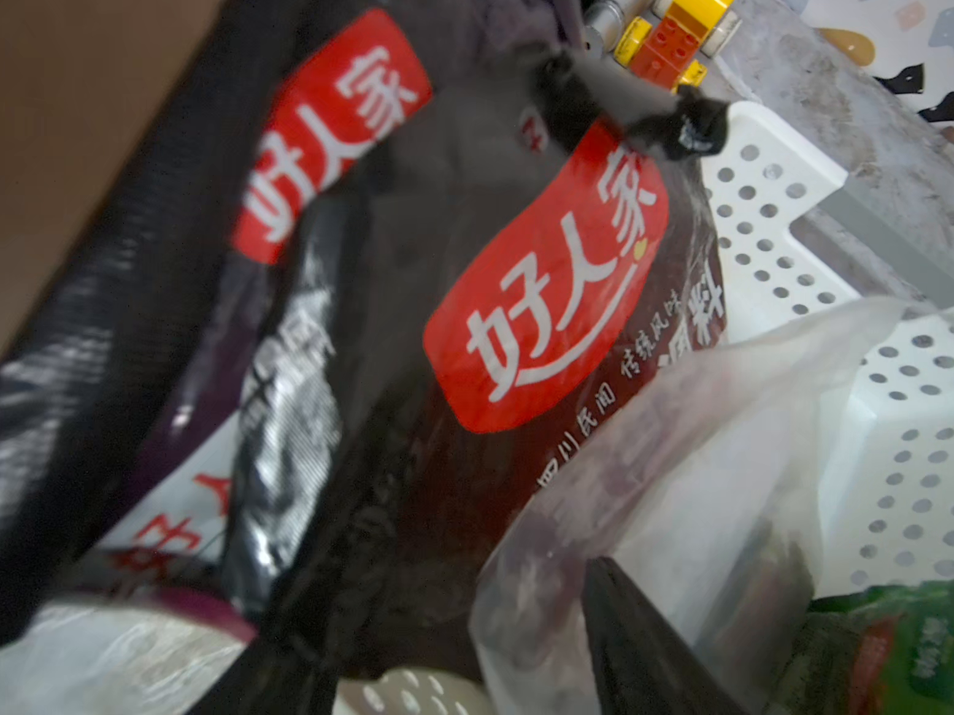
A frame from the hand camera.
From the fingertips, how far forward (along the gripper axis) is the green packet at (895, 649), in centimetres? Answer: 1.9 centimetres.
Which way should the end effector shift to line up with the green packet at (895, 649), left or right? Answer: Right.
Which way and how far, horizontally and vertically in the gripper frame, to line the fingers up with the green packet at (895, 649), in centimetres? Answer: 14.1 centimetres to the right, 5.7 centimetres down.
